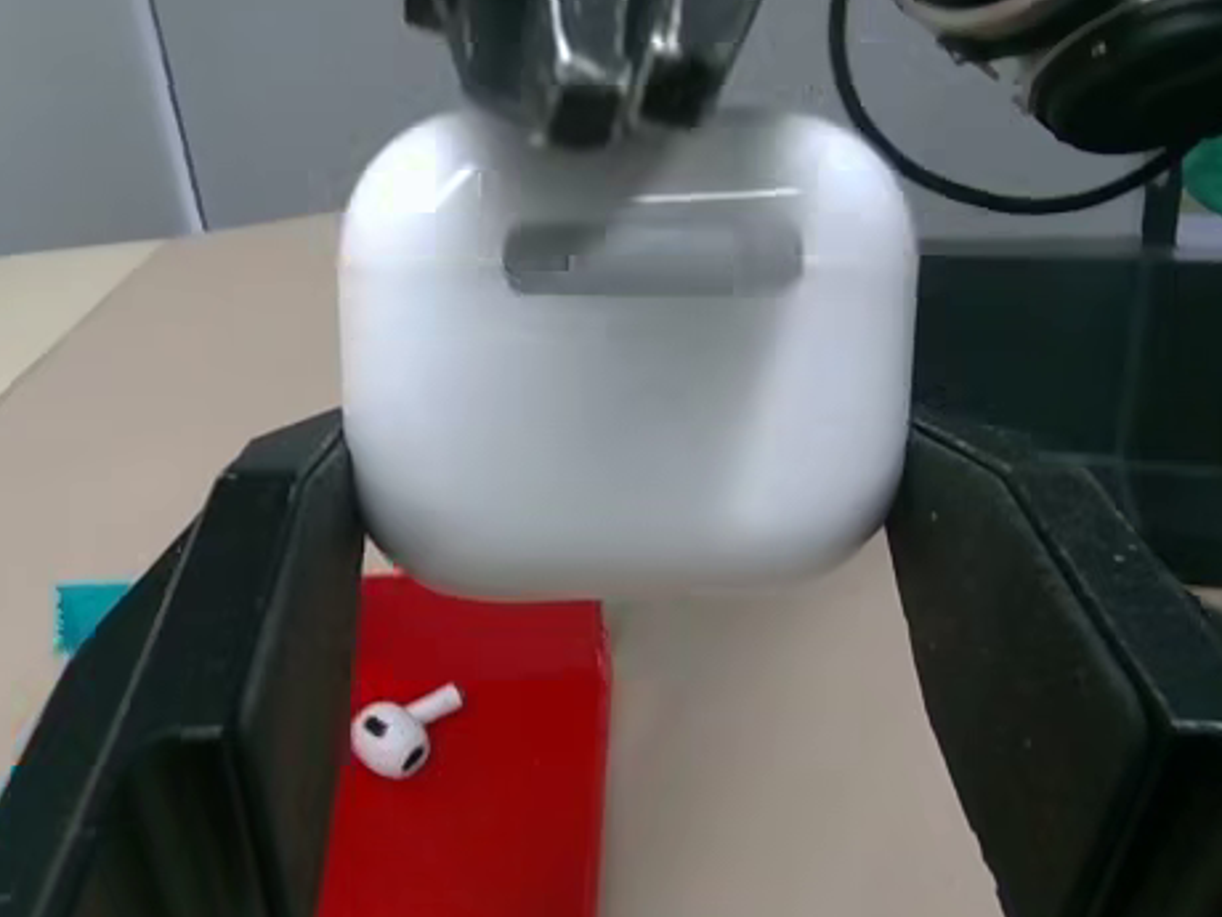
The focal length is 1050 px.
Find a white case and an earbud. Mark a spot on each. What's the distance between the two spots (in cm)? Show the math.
White case: pixel (630, 357), depth ≈ 8.4 cm
Earbud: pixel (389, 734), depth ≈ 24.7 cm
Gap in the image plane ≈ 9.4 cm
Depth gap = 24.7 - 8.4 = 16.3 cm
Total distance = √(gap in the image plane² + depth gap²) = √(9.4² + 16.3²) = 18.8 cm
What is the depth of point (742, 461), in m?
0.085
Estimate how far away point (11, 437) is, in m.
0.453
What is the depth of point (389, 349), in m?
0.085
